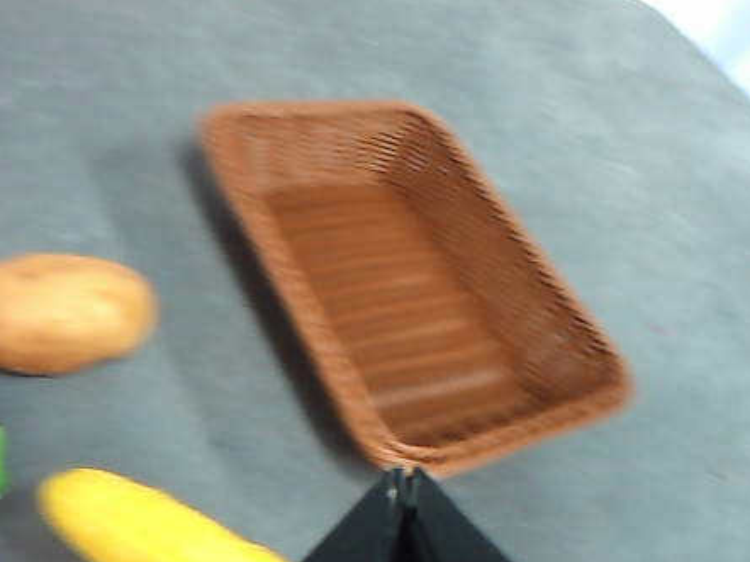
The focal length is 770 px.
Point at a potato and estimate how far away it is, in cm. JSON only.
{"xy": [39, 314], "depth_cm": 37.7}
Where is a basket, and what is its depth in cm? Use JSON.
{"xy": [453, 352], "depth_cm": 52.4}
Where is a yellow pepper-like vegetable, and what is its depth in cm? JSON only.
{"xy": [167, 552], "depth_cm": 33.4}
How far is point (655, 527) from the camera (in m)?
0.496
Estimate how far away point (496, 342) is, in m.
0.543
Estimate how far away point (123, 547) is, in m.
0.334
